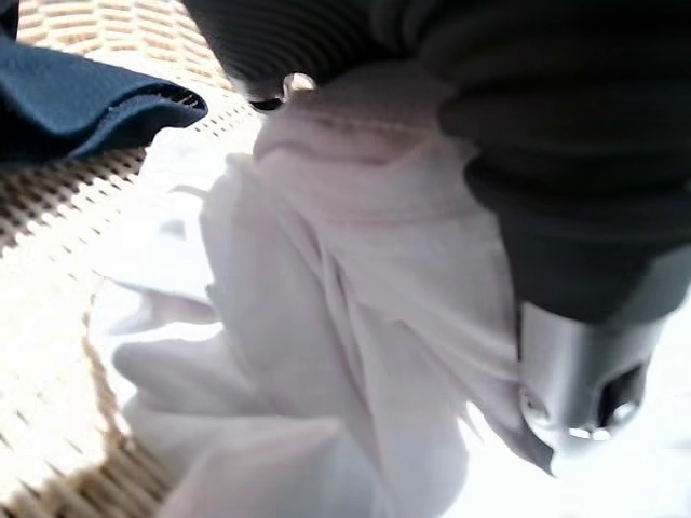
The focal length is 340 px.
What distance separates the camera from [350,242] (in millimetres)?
105

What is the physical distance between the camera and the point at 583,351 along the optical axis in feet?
0.24

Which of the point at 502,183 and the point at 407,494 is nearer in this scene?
the point at 502,183

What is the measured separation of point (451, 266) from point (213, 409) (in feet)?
0.33

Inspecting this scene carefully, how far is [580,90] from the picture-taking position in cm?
4.6

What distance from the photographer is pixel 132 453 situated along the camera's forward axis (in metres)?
0.12

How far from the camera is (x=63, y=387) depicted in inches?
5.11

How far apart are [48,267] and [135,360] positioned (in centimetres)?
6.8

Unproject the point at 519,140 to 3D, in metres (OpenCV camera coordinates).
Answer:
(0.026, -0.022, 0.053)

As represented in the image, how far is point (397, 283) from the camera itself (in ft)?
0.34

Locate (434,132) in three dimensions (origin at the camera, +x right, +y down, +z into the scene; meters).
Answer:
(0.019, -0.034, 0.079)

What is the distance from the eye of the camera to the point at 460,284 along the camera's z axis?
9.3 cm

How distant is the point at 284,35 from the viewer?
0.246ft

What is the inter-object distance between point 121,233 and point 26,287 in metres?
0.04

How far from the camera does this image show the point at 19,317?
14.1 centimetres

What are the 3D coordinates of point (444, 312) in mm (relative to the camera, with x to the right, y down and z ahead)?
(27, 10, 99)

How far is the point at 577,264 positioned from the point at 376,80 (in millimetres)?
62

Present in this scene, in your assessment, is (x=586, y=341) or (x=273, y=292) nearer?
(x=586, y=341)

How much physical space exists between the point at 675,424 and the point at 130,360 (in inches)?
8.21

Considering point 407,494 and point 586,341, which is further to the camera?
point 407,494

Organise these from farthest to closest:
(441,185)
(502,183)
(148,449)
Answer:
(148,449) > (441,185) > (502,183)

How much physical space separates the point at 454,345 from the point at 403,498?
55mm

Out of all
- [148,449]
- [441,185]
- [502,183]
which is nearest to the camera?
[502,183]
